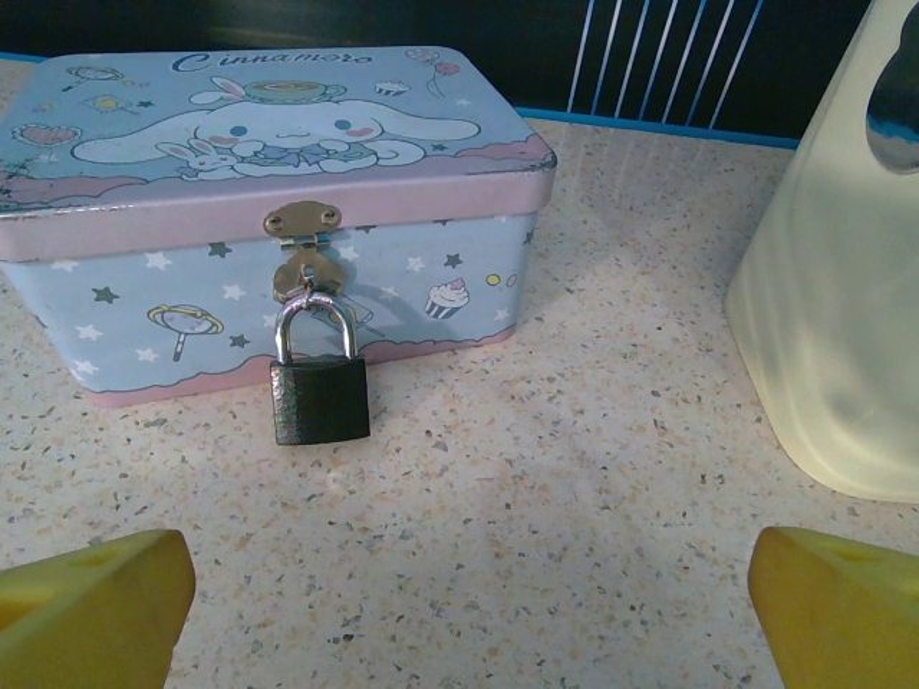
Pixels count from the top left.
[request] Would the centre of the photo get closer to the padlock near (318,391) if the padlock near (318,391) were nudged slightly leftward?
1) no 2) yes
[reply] 1)
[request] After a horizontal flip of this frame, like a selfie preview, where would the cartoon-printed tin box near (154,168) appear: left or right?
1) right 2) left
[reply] 1)
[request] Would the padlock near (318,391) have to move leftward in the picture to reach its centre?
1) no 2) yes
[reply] 1)
